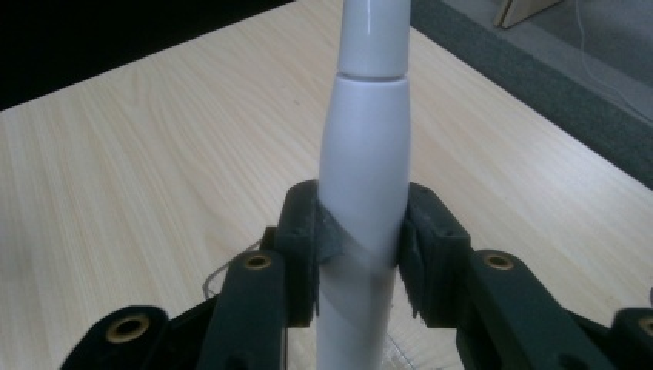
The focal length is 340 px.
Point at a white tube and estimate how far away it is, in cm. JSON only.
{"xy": [365, 141], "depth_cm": 7.8}
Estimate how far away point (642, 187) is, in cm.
30.5
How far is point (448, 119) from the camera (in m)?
0.356
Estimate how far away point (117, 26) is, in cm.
44.5
